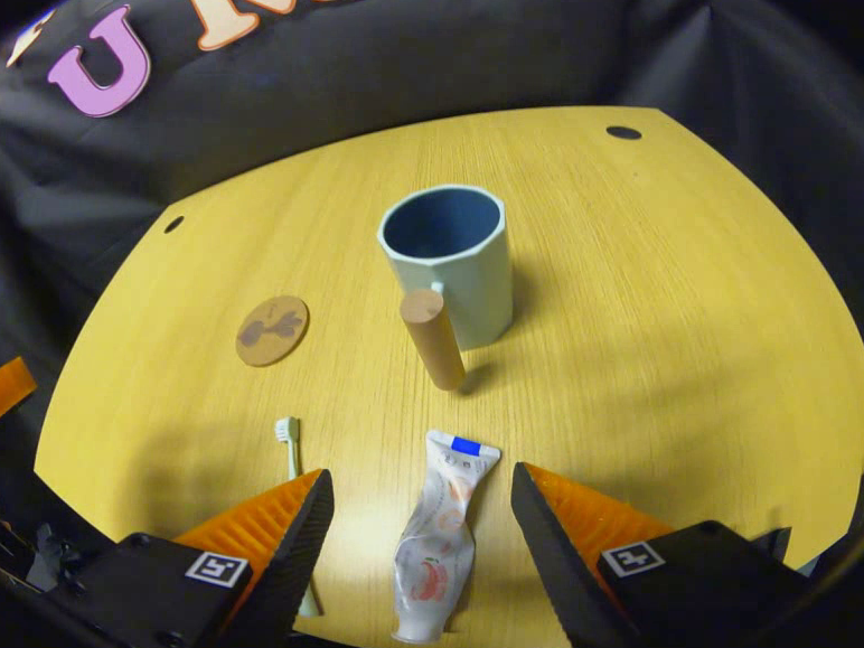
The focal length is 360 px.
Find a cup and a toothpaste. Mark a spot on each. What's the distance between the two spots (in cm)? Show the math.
Cup: pixel (444, 227), depth ~ 24.8 cm
Toothpaste: pixel (434, 546), depth ~ 17.8 cm
Offset in the image plane ~ 23.1 cm
Depth offset = 24.8 - 17.8 = 7.0 cm
Straight-line distance = sqrt(offset in the image plane**2 + depth offset**2) = sqrt(23.1**2 + 7.0**2) = 24.1 cm
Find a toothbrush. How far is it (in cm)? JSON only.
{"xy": [285, 429], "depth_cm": 25.2}
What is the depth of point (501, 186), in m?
0.376
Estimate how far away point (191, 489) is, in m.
0.248
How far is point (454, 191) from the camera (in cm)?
22.6
